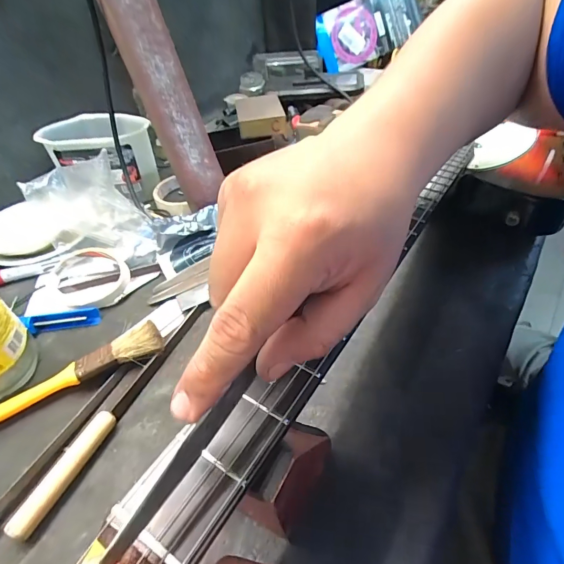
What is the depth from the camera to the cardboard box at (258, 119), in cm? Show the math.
Edges: (237, 120), (285, 113)
Actual size across the line of sight ≈ 7.5 cm
Apparent size = √((285 − 237)² + (120 − 113)²) = 49 px
Focal length ≈ 370 px
Depth = focal length × actual size ÷ apparent size = 370 × 7.5 ÷ 49 = 56.6 cm
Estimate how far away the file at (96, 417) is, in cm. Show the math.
Edges: (197, 306), (13, 540)
Actual size across the line of sight ≈ 25.0 cm
Apparent size = √((197 − 13)² + (540 − 306)²) = 298 px
Depth = focal length × actual size ÷ apparent size = 370 × 25.0 ÷ 298 = 31.0 cm
